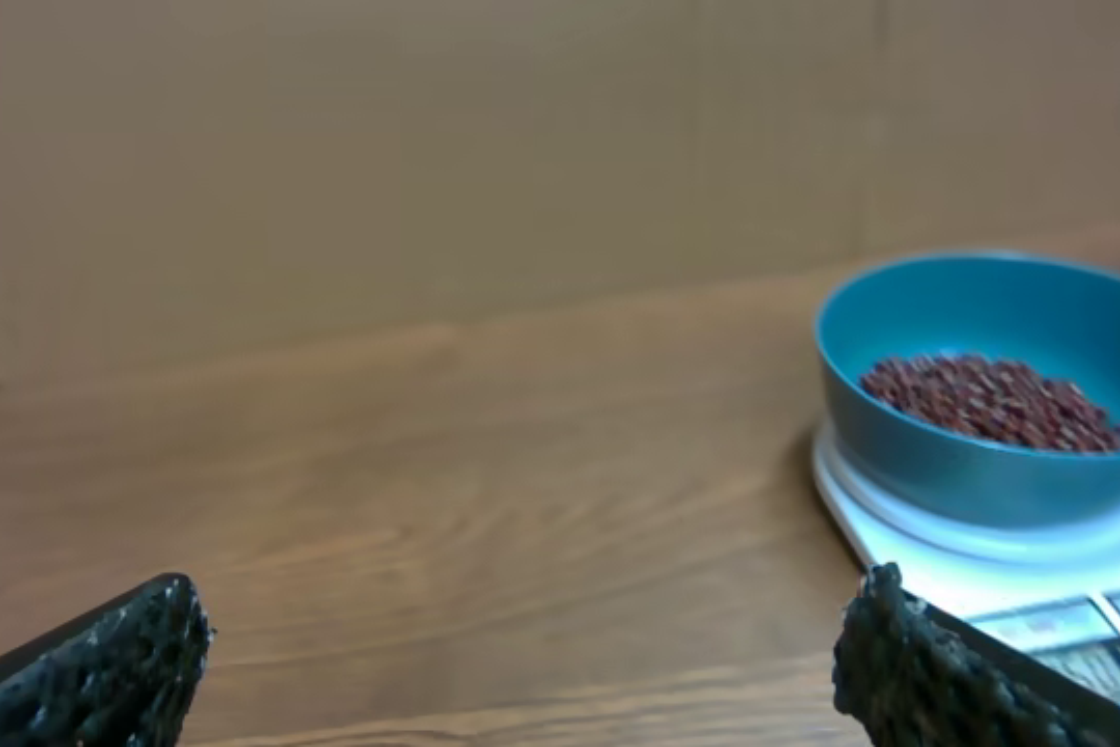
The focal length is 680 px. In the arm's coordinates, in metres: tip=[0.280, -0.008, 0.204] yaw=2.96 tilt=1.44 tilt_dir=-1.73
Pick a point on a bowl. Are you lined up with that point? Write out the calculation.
Bowl: at (1009, 407)
Where the gripper would land if lowered straight down: below the image
Gap right in the image ~ 0.214 m
Gap up in the image ~ 0.204 m
Image right, in the arm's axes = (cos(yaw), sin(yaw)) = (cos(2.96), sin(2.96)) = (-0.984, 0.181)
Image up, in the arm's axes = (-sin(yaw), cos(yaw)) = (-0.181, -0.984)
Move = gap right * image right + gap up * image up = 0.214 * (-0.984, 0.181) + 0.204 * (-0.181, -0.984) = (-0.247, -0.162) m
Goal = tip + move = (0.280, -0.008) + (-0.247, -0.162) = (0.033, -0.170) m
Length of the move = sqrt((-0.247)**2 + (-0.162)**2) = 0.295 m
Lined up (within 0.02 m)? 0.295 >= 0.02, so no
